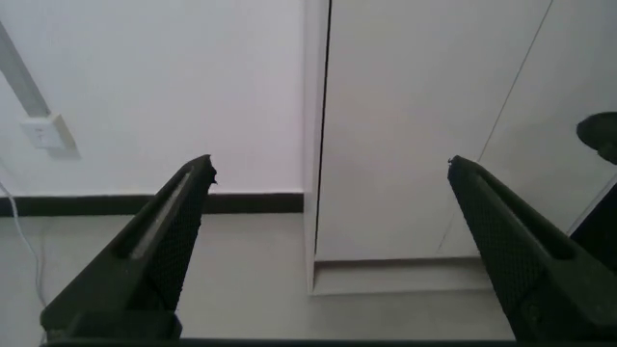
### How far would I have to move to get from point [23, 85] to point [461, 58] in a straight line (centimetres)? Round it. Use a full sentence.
The distance of point [23, 85] from point [461, 58] is about 67 centimeters.

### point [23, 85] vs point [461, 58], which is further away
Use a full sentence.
In terms of distance to the camera, between point [23, 85] and point [461, 58] the larger belongs to point [23, 85].

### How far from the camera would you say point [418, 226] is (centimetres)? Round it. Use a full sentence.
By my estimate, point [418, 226] is 49 centimeters from the camera.

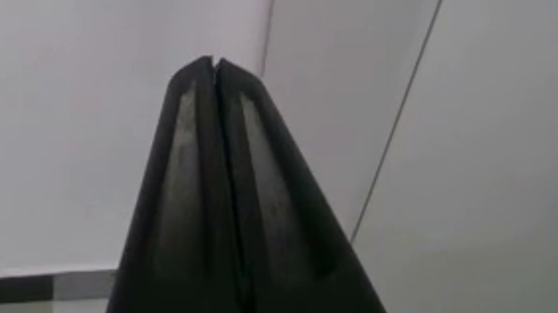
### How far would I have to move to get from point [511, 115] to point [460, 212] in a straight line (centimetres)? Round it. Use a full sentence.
The distance of point [511, 115] from point [460, 212] is about 9 centimeters.

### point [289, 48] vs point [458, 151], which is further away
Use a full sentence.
In terms of distance to the camera, between point [289, 48] and point [458, 151] the larger belongs to point [289, 48].

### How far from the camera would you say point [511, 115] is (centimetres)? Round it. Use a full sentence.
By my estimate, point [511, 115] is 39 centimeters from the camera.

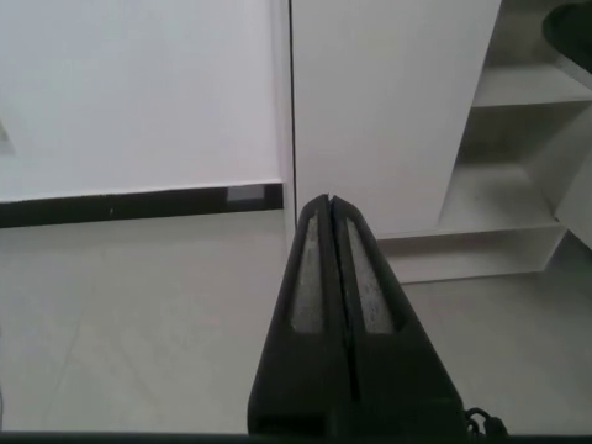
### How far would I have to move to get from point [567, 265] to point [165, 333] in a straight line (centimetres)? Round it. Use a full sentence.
The distance of point [567, 265] from point [165, 333] is about 71 centimeters.

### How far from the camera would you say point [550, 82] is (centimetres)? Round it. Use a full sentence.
By my estimate, point [550, 82] is 56 centimeters from the camera.

